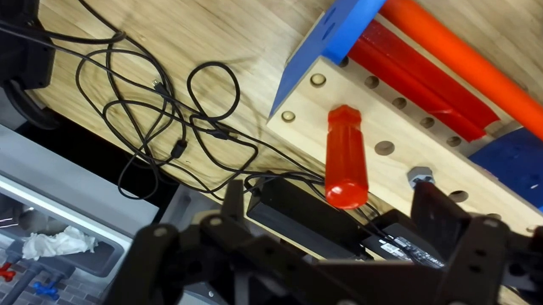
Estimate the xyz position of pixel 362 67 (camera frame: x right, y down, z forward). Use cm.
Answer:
(9.2, -8.7, 31.9)

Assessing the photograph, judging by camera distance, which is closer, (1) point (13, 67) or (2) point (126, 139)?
(1) point (13, 67)

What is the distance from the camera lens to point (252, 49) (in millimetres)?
335

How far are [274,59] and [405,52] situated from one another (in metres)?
0.13

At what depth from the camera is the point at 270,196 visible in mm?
416

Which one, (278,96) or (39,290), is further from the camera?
(39,290)

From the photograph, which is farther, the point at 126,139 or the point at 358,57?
the point at 126,139

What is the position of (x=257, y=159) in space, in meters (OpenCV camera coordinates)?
(-0.020, 0.009, 0.439)

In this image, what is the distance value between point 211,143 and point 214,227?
0.33 metres

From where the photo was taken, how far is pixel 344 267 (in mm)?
94

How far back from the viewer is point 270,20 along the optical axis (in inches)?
12.32

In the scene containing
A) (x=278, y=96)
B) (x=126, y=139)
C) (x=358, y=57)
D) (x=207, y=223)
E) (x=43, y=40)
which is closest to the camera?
(x=207, y=223)

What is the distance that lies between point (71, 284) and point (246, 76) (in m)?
0.63

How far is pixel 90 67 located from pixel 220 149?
18.9 cm

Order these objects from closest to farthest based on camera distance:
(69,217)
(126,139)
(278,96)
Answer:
(278,96), (126,139), (69,217)

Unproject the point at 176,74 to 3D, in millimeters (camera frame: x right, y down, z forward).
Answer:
(-112, -93, 370)

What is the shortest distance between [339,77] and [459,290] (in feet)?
0.53

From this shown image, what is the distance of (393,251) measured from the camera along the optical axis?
0.48 metres

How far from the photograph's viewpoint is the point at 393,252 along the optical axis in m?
0.48

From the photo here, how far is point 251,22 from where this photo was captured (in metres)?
0.32

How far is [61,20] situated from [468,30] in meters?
0.42

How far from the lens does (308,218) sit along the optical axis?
42.9cm

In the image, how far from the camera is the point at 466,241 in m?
0.10
